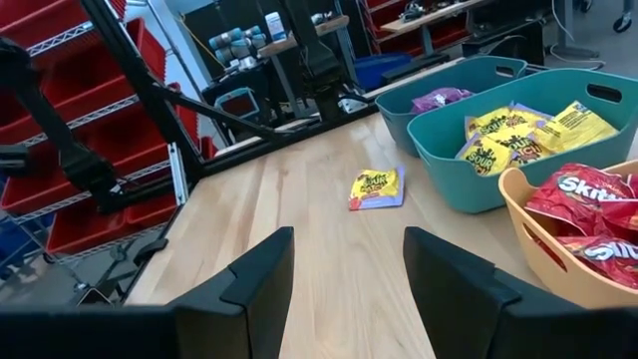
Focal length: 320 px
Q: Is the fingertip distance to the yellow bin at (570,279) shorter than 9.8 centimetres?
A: No
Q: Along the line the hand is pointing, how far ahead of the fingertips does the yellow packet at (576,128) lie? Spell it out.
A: Twenty-three centimetres
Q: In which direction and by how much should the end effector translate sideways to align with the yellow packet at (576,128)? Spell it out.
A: Twenty-five centimetres right
